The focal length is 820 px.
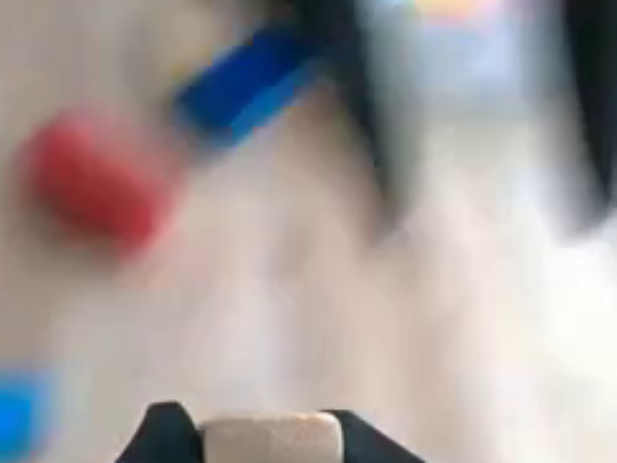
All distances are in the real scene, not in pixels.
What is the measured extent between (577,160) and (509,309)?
20.7 cm

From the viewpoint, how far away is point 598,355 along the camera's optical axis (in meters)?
0.38

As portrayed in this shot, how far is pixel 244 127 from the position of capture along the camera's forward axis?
0.40m

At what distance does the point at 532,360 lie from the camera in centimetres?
36.7

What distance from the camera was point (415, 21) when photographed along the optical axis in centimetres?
43.0

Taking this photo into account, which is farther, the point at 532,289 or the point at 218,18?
the point at 218,18

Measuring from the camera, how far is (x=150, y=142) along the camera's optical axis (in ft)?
1.30

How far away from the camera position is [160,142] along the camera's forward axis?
15.67 inches

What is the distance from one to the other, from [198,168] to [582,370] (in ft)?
0.64

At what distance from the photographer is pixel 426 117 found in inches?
18.48

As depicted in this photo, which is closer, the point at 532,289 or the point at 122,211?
the point at 122,211

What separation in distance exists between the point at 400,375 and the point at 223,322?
7.6 cm

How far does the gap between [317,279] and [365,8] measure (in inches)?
8.23

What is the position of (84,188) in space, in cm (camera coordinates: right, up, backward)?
(-9.0, 1.7, -32.2)

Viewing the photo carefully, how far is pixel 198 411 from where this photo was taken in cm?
30.2

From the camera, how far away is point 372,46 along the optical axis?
16.7cm

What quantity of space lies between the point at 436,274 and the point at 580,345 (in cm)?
7.0

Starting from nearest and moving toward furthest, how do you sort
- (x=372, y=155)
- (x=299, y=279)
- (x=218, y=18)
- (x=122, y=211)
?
(x=372, y=155) → (x=122, y=211) → (x=299, y=279) → (x=218, y=18)

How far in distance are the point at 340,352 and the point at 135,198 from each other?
0.10 m

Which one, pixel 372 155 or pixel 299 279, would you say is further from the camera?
pixel 299 279

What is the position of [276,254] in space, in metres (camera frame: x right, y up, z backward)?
(-0.015, -0.011, -0.368)

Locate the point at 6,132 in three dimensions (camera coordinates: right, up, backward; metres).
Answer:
(-0.142, 0.047, -0.373)

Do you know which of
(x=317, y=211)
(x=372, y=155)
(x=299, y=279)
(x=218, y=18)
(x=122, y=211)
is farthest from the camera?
(x=218, y=18)
